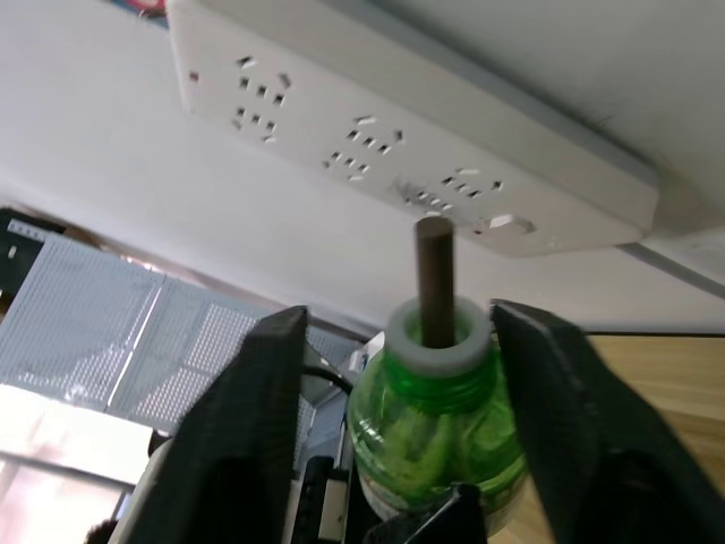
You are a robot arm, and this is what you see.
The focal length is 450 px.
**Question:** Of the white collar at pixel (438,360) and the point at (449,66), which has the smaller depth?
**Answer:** the white collar at pixel (438,360)

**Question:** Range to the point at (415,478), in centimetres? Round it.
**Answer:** Its depth is about 10 centimetres.

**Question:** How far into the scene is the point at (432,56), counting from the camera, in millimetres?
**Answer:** Estimated at 130 millimetres.

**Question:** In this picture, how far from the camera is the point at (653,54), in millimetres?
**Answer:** Roughly 122 millimetres.

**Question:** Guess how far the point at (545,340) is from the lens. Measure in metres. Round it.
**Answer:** Estimated at 0.07 metres.

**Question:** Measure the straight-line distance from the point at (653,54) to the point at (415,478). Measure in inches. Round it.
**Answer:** Close to 5 inches.

